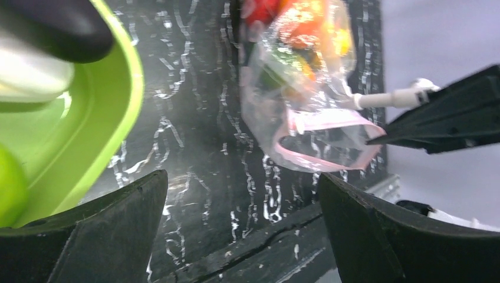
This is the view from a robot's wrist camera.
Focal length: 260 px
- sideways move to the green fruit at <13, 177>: 0.139 m to the left
